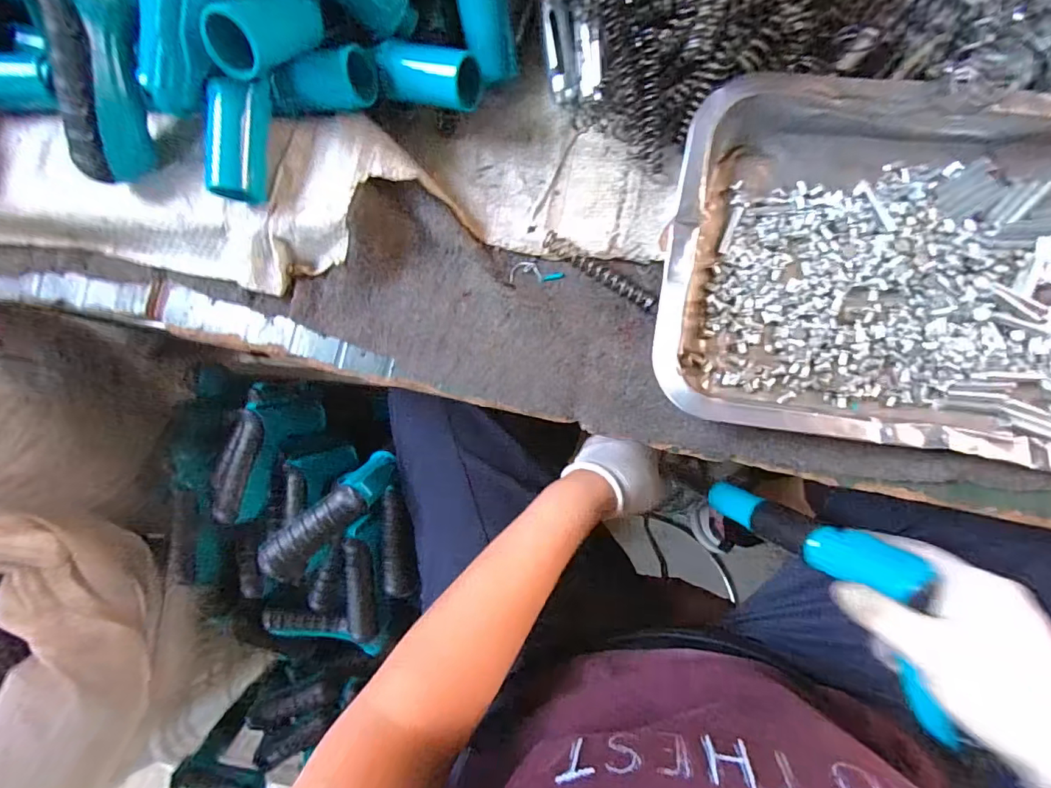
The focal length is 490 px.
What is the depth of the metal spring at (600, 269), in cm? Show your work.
Opposite edges: (544, 239), (657, 306)
Real size ≈ 7.9 cm
Apparent size = sqrt((657 - 544)^2 + (306 - 239)^2) = 131 px
Distance from the camera = focal length * real size / apparent size = 490 * 7.9 / 131 = 29.5 cm
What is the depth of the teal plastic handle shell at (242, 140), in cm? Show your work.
Opposite edges: (240, 81), (235, 200)
Real size ≈ 6.8 cm
Apparent size = sqrt((240 - 235)^2 + (200 - 81)^2) = 119 px
Distance from the camera = focal length * real size / apparent size = 490 * 6.8 / 119 = 28.0 cm
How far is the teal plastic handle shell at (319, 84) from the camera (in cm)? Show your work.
Opposite edges: (271, 88), (378, 74)
Real size ≈ 6.3 cm
Apparent size = sqrt((378 - 271)^2 + (88 - 74)^2) = 108 px
Distance from the camera = focal length * real size / apparent size = 490 * 6.3 / 108 = 28.6 cm
